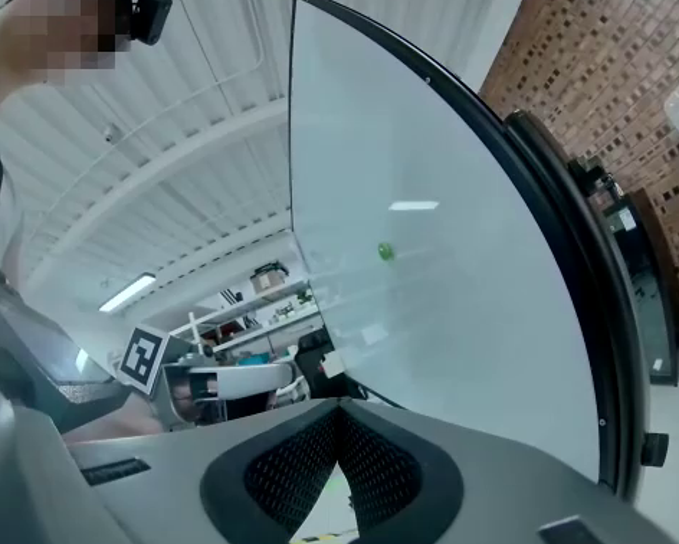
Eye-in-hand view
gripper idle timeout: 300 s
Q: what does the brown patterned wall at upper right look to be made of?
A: It looks like brick.
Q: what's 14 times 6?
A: 84
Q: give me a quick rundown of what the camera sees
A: It's an indoor workspace seen through a wide-angle lens, with the gripper's dark textured fingers at the bottom and a large whiteboard filling much of the view. Shelves of assorted items and a black-and-white square marker are on the left, under a white ribbed ceiling. A patterned brown wall shows at the upper right.
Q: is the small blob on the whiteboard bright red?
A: No, it's green.
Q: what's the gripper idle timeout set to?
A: 300 s
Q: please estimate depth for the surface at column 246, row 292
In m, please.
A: Around 4.33 m
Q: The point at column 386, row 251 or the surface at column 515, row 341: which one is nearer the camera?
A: The surface at column 515, row 341
